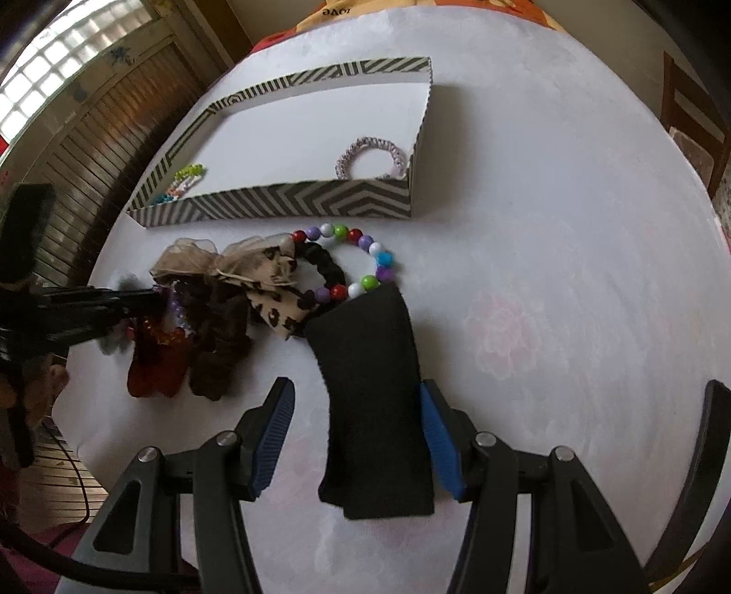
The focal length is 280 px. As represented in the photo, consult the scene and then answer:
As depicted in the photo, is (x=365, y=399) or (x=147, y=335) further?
(x=147, y=335)

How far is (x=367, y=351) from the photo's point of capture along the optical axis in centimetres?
11.8

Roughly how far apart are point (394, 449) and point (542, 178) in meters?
0.21

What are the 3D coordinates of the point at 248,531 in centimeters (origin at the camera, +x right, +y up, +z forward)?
(-6.6, -13.8, 12.7)

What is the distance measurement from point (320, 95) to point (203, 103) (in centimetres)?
32.9

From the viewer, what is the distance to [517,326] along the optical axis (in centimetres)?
13.3

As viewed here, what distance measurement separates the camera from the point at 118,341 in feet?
0.66

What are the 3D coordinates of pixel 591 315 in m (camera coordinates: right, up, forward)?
(0.141, -0.002, 0.121)

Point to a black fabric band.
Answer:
(370, 402)

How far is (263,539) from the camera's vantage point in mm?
123

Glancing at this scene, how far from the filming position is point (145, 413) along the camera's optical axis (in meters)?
0.18

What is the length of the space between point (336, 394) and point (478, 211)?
14.2 centimetres

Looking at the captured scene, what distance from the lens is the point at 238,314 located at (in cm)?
15.6

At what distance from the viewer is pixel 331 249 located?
177mm

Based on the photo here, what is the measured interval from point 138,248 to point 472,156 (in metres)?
0.37

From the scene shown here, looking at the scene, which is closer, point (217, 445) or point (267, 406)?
point (217, 445)

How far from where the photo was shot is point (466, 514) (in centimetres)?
10.7

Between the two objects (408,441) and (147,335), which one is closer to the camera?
(408,441)
